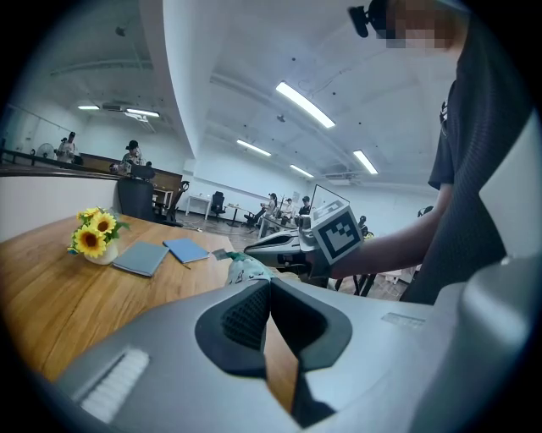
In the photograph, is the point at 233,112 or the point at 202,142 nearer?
the point at 233,112

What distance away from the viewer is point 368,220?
164.29 inches

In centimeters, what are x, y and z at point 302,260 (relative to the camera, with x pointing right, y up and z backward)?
(5.1, -7.3, -19.6)

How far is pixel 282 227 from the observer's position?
9.825 ft

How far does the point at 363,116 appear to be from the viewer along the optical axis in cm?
208.4

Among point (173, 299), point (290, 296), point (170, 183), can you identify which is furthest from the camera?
point (170, 183)

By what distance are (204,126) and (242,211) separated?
11.561ft

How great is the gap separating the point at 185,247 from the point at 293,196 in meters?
5.861

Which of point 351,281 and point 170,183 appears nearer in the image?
point 351,281

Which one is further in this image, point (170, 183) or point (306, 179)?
point (306, 179)

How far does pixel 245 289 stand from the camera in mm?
79

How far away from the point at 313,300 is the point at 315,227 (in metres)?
0.112

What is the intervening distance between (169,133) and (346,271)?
5.998 meters

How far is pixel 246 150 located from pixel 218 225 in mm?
3328

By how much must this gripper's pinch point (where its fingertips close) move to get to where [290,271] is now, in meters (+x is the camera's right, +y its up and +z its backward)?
(0.026, -0.045, -0.104)

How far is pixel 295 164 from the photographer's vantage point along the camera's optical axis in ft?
17.805

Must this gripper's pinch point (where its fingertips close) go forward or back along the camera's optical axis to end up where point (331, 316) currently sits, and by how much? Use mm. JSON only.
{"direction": "back", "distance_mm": 65}

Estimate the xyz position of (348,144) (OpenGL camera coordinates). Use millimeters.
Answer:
(2348, 2176, -3212)

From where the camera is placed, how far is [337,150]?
3.576 meters

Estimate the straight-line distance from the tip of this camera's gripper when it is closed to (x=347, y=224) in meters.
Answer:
0.118

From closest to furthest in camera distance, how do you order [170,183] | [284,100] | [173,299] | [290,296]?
1. [290,296]
2. [173,299]
3. [284,100]
4. [170,183]

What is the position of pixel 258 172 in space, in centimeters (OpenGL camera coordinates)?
(-53.3, 193.6, -543.9)

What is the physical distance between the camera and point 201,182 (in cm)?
457.7

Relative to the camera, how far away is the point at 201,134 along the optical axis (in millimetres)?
3529

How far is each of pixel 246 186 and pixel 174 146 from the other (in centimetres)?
322.4

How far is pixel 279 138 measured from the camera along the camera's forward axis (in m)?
3.873

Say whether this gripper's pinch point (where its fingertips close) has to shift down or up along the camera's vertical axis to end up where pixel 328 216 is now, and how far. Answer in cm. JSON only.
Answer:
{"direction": "up", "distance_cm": 5.3}
